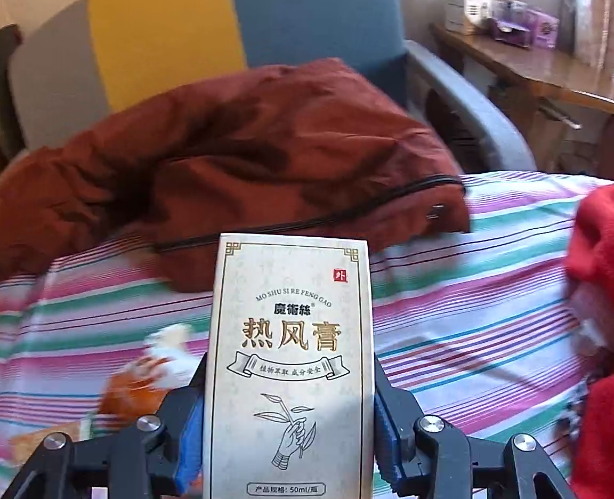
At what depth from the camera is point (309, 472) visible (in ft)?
0.247

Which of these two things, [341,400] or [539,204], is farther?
[539,204]

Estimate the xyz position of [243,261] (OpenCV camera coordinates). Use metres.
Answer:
(-0.019, 0.004, 0.098)

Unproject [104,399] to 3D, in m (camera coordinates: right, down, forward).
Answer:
(-0.127, 0.093, 0.162)

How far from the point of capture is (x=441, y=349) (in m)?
0.200

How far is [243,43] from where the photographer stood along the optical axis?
2.137 ft

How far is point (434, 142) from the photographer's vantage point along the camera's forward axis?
0.857 ft

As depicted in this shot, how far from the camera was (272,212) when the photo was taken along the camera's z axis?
250mm

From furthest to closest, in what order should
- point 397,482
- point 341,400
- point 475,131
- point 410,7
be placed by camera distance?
1. point 410,7
2. point 475,131
3. point 341,400
4. point 397,482

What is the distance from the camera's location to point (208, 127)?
0.838 ft

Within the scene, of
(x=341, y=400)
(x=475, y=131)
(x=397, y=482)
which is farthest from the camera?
(x=475, y=131)

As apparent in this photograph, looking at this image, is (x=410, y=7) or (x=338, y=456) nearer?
(x=338, y=456)

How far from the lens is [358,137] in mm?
245

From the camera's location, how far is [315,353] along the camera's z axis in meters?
0.089

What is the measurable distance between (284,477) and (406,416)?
0.124 ft

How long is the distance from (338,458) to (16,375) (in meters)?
0.325

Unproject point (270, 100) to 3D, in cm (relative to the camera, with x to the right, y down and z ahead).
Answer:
(-2.8, -12.0, 24.3)

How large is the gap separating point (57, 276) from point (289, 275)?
0.325 meters

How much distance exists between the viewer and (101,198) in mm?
287

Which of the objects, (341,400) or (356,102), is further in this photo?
(356,102)

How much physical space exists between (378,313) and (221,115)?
198 mm

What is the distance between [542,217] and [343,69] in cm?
23.8

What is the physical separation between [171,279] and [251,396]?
200 millimetres
